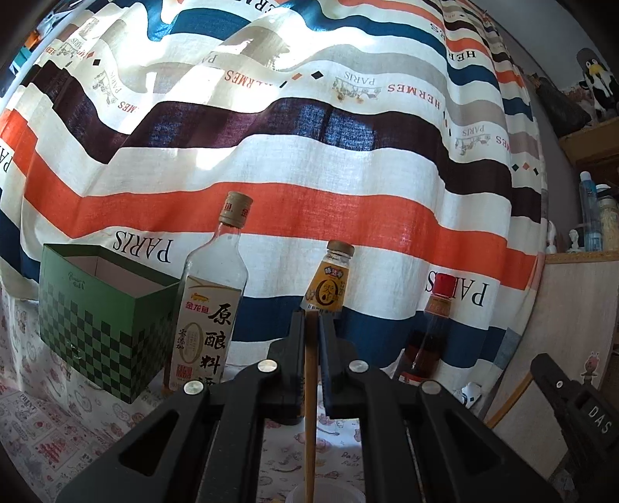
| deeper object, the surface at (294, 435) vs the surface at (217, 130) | surface at (217, 130) |
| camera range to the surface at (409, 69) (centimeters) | 26.4 |
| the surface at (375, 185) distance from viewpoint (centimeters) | 27.9 |
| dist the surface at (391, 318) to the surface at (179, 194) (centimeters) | 33.0 |
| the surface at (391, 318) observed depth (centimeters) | 26.1 |
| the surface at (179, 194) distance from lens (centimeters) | 30.0 |
